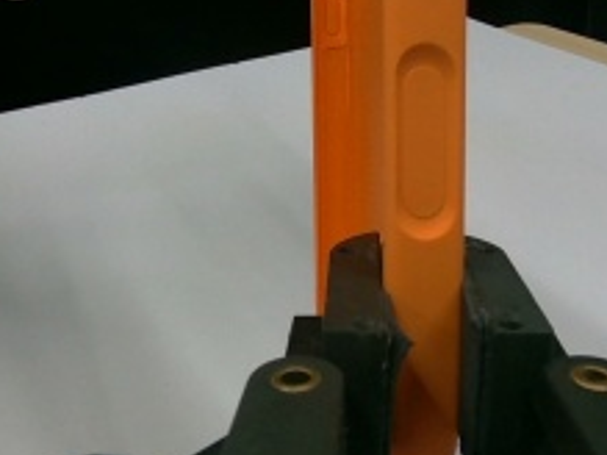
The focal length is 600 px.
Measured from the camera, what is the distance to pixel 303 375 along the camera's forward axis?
0.072 metres

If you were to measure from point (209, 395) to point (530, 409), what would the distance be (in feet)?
0.529

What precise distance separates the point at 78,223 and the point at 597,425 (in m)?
0.305

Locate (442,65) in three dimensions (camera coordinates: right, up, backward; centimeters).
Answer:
(1.8, 2.1, -7.8)

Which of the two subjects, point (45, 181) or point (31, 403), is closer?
point (31, 403)

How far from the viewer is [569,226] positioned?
0.282 meters

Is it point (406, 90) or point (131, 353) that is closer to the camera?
point (406, 90)

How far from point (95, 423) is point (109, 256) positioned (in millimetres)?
103

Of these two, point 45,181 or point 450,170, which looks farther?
point 45,181

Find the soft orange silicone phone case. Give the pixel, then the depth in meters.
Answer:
(394, 137), 0.081 meters

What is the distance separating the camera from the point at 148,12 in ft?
3.316

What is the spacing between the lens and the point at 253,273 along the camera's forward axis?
27.7 cm

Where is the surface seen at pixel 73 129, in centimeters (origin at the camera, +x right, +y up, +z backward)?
(-15.6, 6.7, -43.1)

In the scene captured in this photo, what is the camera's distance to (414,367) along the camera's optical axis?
86 mm

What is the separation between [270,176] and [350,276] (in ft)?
0.868

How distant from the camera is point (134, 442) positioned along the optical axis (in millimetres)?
205

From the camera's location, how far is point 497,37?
1.771 feet

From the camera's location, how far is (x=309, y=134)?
39.3cm
